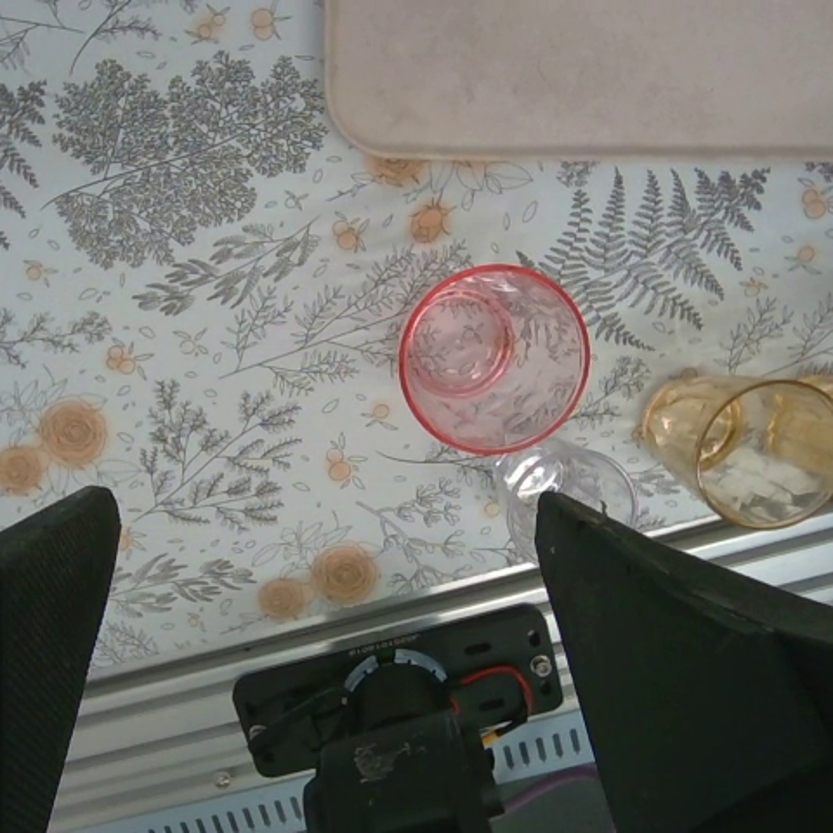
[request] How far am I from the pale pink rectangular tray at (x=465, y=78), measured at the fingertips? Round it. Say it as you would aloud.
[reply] Twelve inches.
